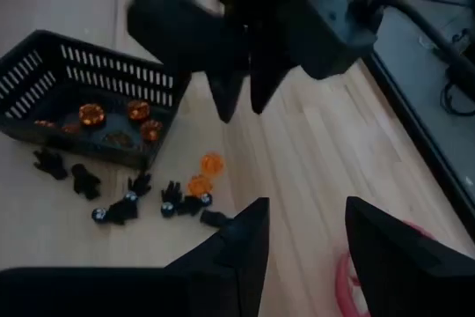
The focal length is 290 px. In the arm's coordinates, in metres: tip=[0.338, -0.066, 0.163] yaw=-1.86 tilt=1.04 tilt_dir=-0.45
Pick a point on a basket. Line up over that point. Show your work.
Basket: at (60, 74)
Going straight down, the gripper lands at: (239, 301)
Gap right in the picture ~ -0.214 m
Gap up in the picture ~ 0.204 m
Picture right, in the arm's axes = (cos(yaw), sin(yaw)) = (cos(-1.86), sin(-1.86)) = (-0.285, -0.958)
Picture up, in the arm's axes = (-sin(yaw), cos(yaw)) = (0.958, -0.285)
Move = gap right * picture right + gap up * picture up = -0.214 * (-0.285, -0.958) + 0.204 * (0.958, -0.285) = (0.256, 0.147) m
Target = tip + move = (0.338, -0.066) + (0.256, 0.147) = (0.594, 0.081) m
Length of the move = sqrt(0.256**2 + 0.147**2) = 0.295 m
Lined up already (within 0.02 m)? 0.295 >= 0.02, so no
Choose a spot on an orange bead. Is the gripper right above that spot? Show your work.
Orange bead: at (212, 161)
Going straight down, the gripper lands at: (239, 301)
Gap right in the picture ~ -0.042 m
Gap up in the picture ~ 0.133 m
Picture right, in the arm's axes = (cos(yaw), sin(yaw)) = (cos(-1.86), sin(-1.86)) = (-0.285, -0.958)
Picture up, in the arm's axes = (-sin(yaw), cos(yaw)) = (0.958, -0.285)
Move = gap right * picture right + gap up * picture up = -0.042 * (-0.285, -0.958) + 0.133 * (0.958, -0.285) = (0.139, 0.002) m
Target = tip + move = (0.338, -0.066) + (0.139, 0.002) = (0.477, -0.064) m
Length of the move = sqrt(0.139**2 + 0.002**2) = 0.139 m
Lined up (within 0.02 m)? 0.139 >= 0.02, so no
